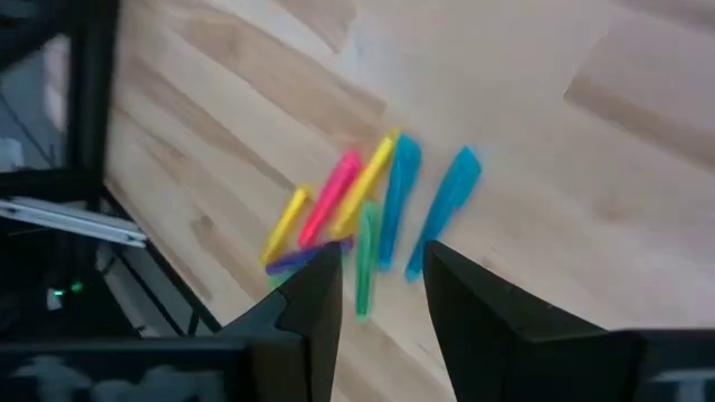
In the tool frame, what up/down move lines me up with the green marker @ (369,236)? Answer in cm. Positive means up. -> -4.9
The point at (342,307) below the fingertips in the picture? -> yes
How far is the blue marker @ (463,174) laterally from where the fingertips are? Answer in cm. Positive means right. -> 4.8
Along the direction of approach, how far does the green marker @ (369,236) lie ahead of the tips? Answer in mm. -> 115
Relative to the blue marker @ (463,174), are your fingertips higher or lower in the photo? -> lower
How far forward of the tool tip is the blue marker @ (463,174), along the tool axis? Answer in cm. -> 9.5
